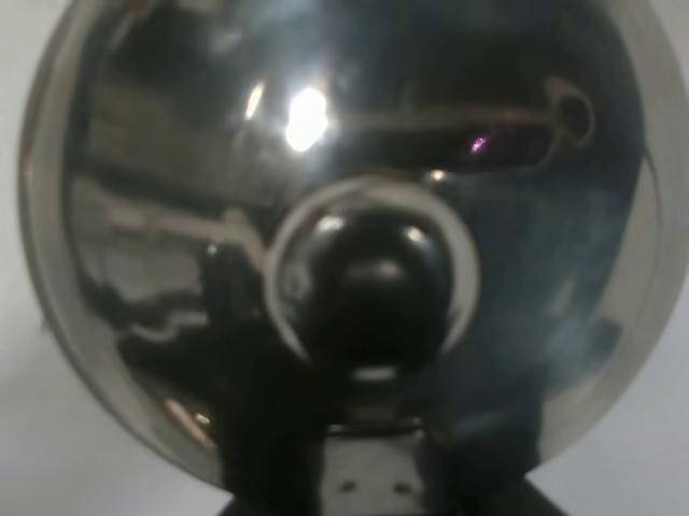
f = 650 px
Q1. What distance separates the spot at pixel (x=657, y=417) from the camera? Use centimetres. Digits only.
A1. 32

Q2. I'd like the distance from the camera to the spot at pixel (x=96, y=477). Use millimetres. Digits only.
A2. 261

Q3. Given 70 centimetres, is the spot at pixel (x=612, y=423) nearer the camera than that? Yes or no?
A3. Yes.

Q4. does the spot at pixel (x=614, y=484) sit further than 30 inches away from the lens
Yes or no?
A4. No.

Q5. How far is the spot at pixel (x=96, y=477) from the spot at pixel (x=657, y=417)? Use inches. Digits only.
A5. 10

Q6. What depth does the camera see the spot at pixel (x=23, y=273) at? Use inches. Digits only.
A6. 8

